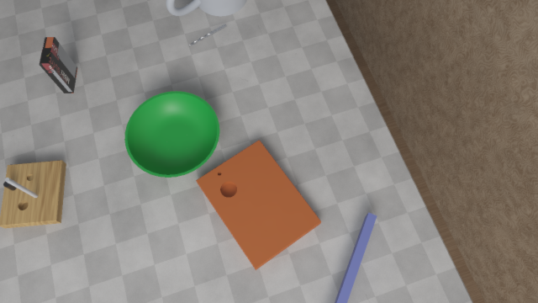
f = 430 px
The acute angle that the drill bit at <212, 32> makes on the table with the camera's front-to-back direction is 56°.
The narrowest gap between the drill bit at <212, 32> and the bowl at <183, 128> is 3.3 inches.
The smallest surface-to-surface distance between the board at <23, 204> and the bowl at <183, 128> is 3.0 inches.
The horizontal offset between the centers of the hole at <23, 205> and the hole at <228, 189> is 8.7 inches.
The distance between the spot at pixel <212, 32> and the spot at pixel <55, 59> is 7.4 inches.
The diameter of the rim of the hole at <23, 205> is 0.4 inches.
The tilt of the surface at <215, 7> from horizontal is 84°.
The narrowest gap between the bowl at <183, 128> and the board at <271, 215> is 0.5 inches.
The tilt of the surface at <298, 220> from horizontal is 0°.
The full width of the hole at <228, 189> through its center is 0.7 inches.
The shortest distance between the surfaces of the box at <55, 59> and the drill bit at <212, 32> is 5.6 inches.
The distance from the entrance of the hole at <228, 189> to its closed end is 0.3 inches.
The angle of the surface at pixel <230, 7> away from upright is 6°.
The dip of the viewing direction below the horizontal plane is 68°.
